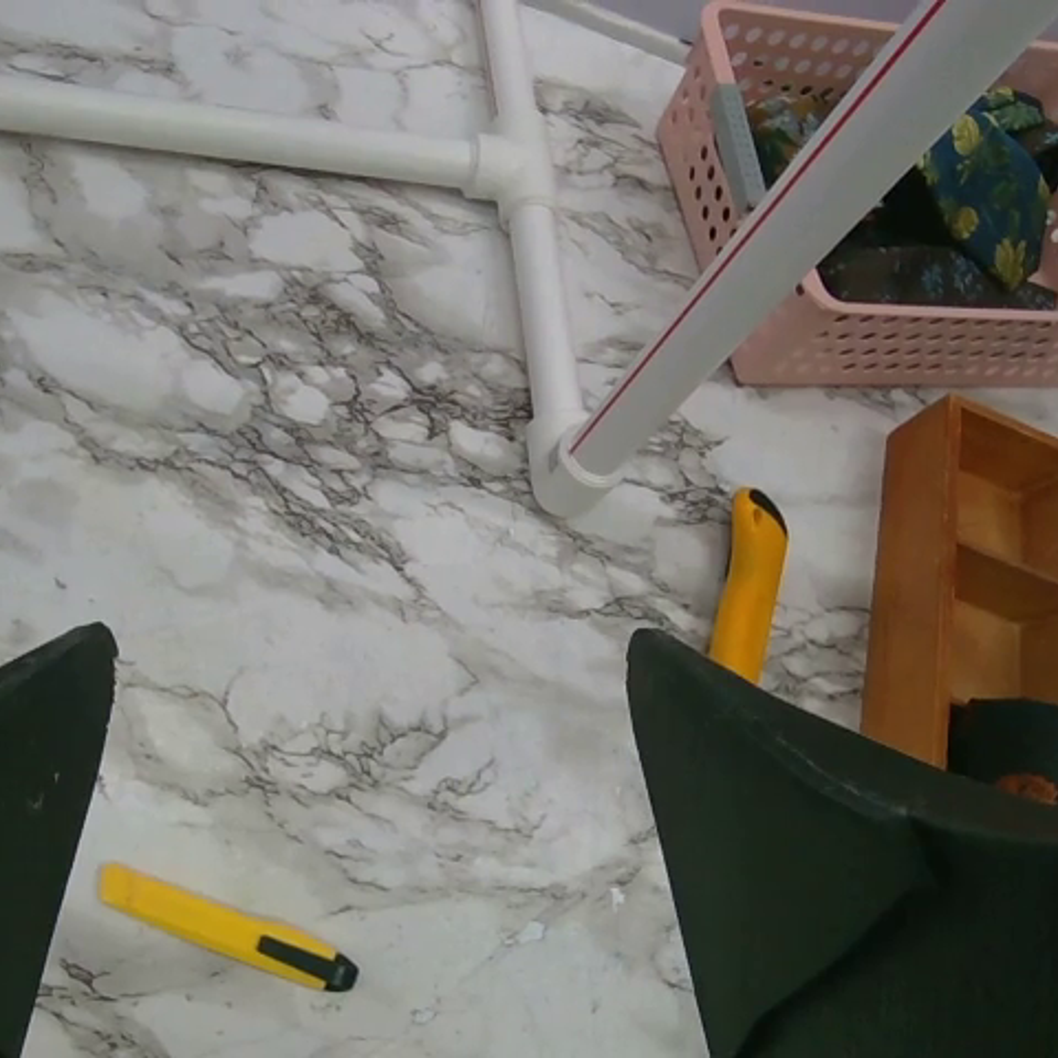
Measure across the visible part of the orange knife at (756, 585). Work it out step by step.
Real size: about 2.6 cm
Endpoints: (723, 580), (778, 589)
Apparent size = sqrt((778 - 723)^2 + (589 - 580)^2) = 56 px
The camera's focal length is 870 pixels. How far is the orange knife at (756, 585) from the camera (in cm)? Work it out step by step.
Distance = focal length * real size / apparent size = 870 * 2.6 / 56 = 40.4 cm
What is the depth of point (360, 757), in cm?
36.3
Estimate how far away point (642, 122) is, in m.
0.550
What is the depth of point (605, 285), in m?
0.491
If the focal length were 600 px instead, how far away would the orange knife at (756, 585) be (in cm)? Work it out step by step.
Distance = focal length * real size / apparent size = 600 * 2.6 / 56 = 27.9 cm
